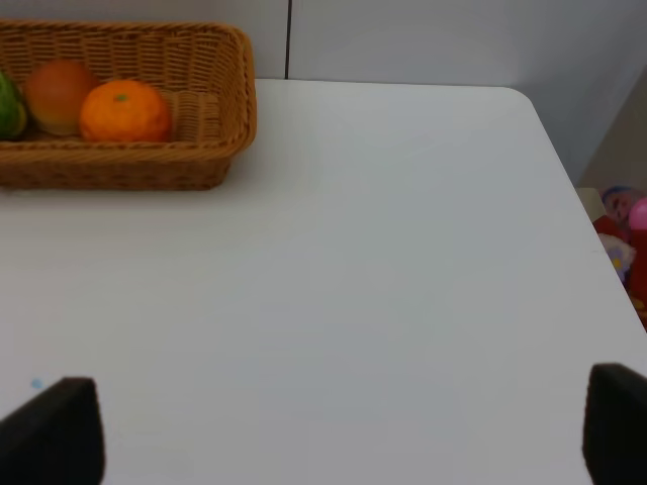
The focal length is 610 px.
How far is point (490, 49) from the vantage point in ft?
2.142

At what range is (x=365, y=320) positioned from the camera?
1.513ft

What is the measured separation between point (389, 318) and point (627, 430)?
36.1 centimetres

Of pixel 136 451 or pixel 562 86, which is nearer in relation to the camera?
pixel 136 451

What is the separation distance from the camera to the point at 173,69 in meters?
0.606

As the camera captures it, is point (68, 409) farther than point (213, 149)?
No

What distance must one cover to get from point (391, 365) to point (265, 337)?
9.3 centimetres

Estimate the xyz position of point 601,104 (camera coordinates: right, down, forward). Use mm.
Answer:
(326, -166, 720)

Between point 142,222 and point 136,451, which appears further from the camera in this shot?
point 142,222

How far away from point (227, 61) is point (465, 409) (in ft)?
1.263

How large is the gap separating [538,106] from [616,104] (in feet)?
0.303

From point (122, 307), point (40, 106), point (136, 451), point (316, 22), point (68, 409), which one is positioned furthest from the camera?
point (316, 22)

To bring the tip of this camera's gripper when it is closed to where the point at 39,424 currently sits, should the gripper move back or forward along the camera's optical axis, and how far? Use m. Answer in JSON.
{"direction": "back", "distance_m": 0.024}

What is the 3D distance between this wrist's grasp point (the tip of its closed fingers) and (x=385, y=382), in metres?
0.317

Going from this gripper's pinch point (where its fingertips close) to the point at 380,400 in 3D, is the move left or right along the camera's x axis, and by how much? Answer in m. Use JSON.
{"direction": "right", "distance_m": 0.035}

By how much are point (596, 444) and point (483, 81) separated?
62.5 cm

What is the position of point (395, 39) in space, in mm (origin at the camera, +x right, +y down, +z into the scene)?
(76, -215, 637)

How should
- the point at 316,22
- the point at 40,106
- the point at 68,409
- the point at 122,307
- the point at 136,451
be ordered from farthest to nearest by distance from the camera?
the point at 316,22 → the point at 40,106 → the point at 122,307 → the point at 136,451 → the point at 68,409

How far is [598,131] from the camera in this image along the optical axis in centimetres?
75.4

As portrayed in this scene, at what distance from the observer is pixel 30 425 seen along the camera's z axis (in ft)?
0.312

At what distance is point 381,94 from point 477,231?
0.214 m

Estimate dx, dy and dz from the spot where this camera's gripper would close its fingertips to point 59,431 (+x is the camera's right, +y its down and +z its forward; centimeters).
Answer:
(-4.8, 0.0, -1.8)

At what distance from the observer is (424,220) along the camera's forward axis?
53.9 cm

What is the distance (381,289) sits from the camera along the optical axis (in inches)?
19.01

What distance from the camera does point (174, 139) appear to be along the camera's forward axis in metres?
0.574

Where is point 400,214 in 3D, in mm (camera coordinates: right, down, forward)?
(70, -28, 542)

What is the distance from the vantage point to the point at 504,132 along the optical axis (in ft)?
2.091
